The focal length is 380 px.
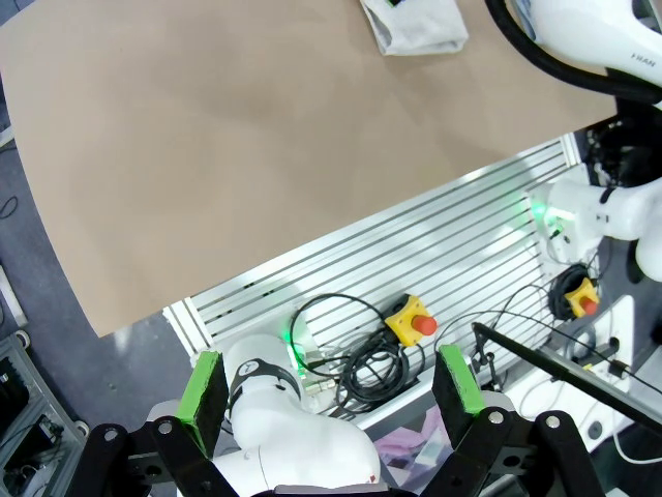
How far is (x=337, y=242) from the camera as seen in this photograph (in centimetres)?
72.7

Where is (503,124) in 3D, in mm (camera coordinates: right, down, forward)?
(320, -241, 611)

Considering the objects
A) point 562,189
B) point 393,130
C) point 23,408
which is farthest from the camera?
point 23,408

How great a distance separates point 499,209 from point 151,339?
133.9 centimetres

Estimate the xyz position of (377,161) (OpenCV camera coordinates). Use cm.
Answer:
(7.5, -14.9, 57.2)

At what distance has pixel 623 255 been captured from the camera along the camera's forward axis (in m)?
1.029

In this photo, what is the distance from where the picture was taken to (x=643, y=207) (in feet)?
1.835

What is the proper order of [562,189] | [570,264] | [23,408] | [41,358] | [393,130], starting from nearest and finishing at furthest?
[393,130] → [562,189] → [570,264] → [23,408] → [41,358]

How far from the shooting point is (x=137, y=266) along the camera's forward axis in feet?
1.709

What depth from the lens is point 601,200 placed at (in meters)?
0.658

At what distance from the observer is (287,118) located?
533 mm

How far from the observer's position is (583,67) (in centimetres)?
63.4

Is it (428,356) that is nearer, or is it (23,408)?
(428,356)

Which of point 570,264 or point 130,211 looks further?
point 570,264

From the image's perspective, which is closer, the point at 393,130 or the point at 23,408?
the point at 393,130

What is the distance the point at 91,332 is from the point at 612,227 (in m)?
1.783

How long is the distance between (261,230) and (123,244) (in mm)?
215

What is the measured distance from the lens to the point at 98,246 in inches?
19.79

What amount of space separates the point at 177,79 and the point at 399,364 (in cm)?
69.4

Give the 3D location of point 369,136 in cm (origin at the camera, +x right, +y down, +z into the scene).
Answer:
(6.4, -18.7, 56.4)

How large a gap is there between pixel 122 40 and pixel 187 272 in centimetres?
38.5

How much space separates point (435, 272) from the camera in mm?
785

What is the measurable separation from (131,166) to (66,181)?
11.6cm
